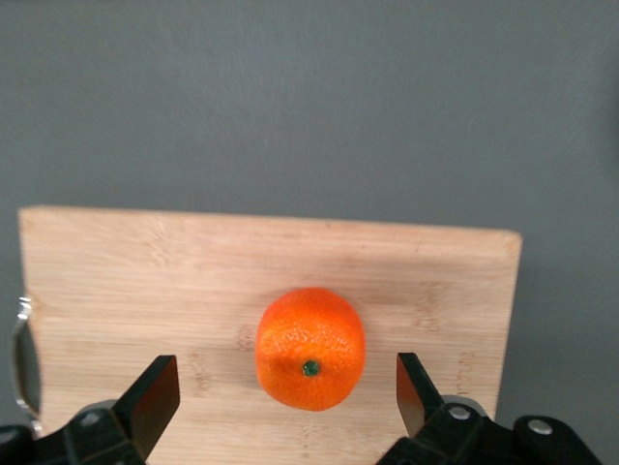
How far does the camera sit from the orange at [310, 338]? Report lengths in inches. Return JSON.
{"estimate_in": 8}

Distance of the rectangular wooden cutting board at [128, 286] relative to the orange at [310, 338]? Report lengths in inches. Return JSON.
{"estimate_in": 5}

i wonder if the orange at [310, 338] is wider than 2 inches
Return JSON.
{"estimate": true}

